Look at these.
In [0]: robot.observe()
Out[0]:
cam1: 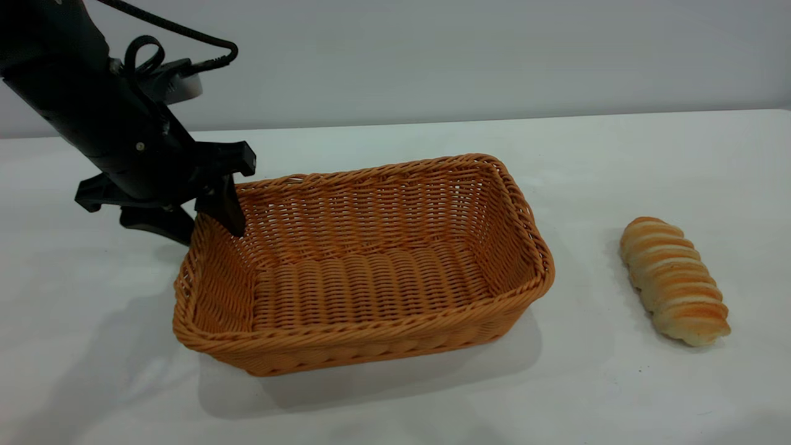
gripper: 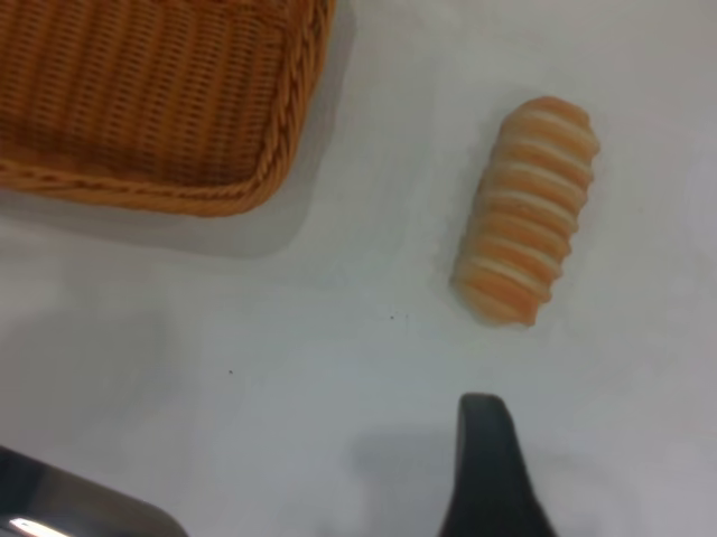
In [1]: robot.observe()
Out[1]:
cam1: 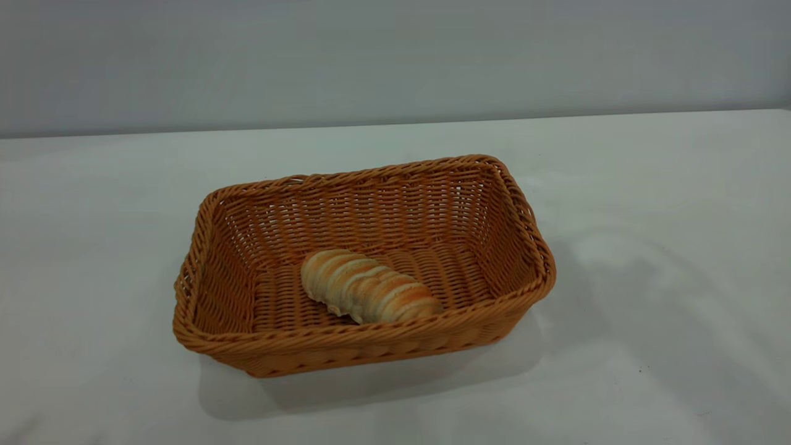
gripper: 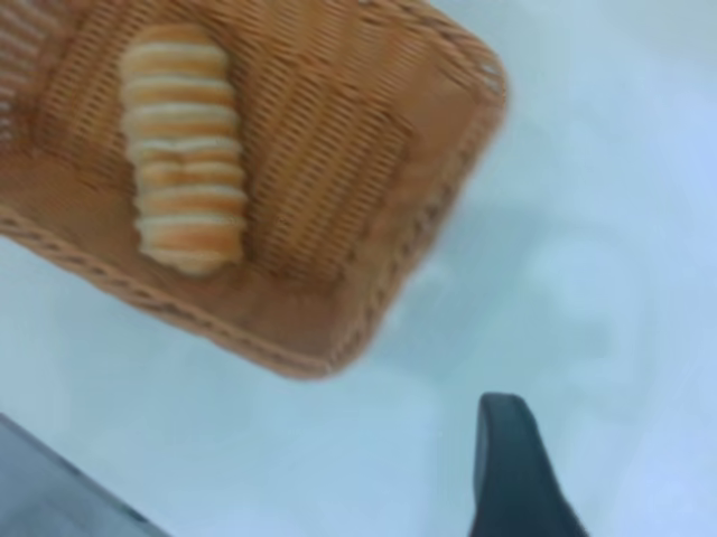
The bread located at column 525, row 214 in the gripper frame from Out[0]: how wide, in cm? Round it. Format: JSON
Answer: {"value_cm": 6}
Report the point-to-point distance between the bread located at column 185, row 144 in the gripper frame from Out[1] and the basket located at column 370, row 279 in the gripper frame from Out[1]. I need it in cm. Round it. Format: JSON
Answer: {"value_cm": 13}
